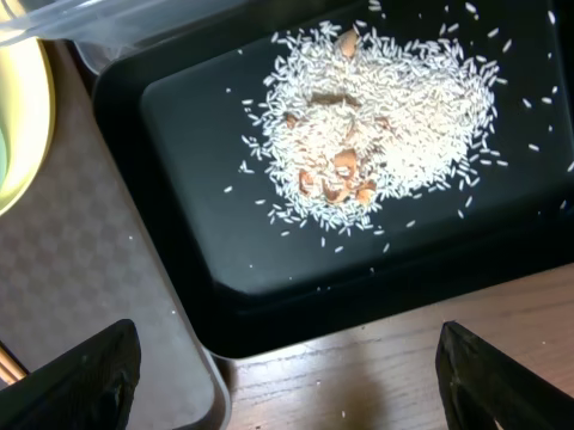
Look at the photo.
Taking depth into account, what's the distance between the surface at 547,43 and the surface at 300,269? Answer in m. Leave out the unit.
0.204
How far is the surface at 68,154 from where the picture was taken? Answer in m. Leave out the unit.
0.252
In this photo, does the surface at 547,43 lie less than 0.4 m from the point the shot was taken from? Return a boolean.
true
